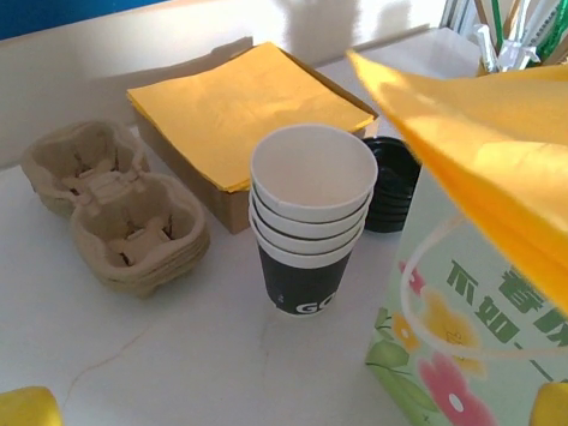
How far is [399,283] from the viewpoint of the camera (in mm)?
291

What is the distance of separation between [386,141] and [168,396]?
31.9 cm

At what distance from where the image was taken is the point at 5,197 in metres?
0.518

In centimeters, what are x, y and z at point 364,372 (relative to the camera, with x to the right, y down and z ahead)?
(6.7, 13.4, 38.8)

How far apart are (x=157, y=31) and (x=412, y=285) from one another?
45.8 centimetres

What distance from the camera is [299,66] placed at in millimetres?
600

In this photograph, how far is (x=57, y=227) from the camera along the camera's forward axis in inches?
19.31

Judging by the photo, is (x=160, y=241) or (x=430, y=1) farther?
(x=430, y=1)

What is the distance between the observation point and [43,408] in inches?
3.46

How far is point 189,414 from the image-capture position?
362 mm

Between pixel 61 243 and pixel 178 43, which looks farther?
pixel 178 43

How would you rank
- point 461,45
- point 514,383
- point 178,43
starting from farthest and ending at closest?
1. point 461,45
2. point 178,43
3. point 514,383

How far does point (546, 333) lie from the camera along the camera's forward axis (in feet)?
0.619

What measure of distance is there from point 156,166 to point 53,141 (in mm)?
109

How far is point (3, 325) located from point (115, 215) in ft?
0.452

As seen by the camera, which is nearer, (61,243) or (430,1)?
(61,243)

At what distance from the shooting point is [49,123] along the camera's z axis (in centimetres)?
57.4

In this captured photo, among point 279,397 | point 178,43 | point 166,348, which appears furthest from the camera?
point 178,43

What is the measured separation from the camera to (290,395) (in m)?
0.374

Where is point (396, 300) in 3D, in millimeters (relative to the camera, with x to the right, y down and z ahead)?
(73, 57, 303)

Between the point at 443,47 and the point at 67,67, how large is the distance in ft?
1.833

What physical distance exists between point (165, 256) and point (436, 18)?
687mm

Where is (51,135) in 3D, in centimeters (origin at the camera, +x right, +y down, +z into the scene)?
(-23.6, -7.9, 48.1)
